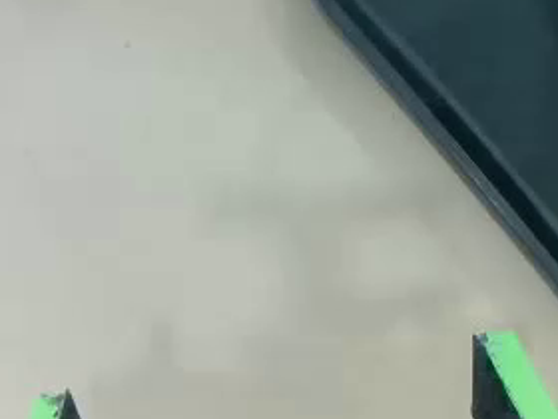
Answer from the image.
Question: Point 491,126: more than 40 cm from the lens or not? Return a boolean.
Answer: False

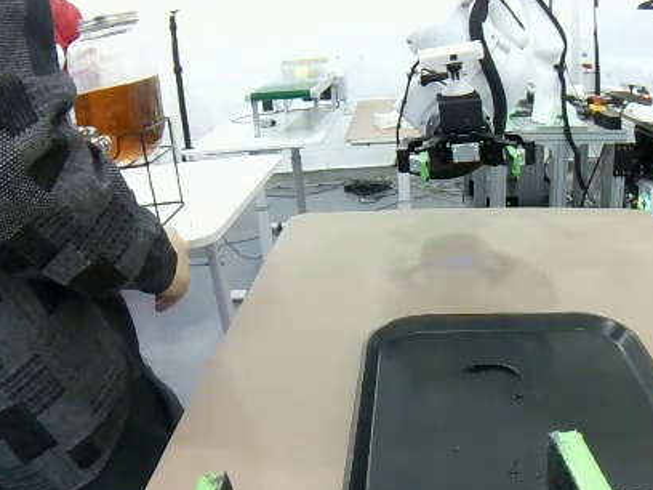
Question: Point 10,268: more than 30 cm from the lens or not? Return a boolean.
Answer: True

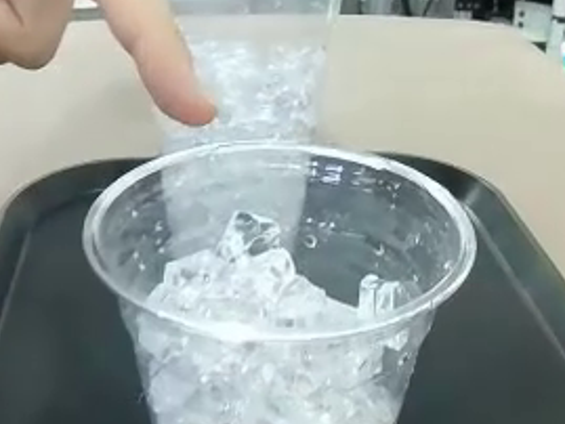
Question: Point 561,59: more than 120 cm from the lens or not? Return a boolean.
Answer: True

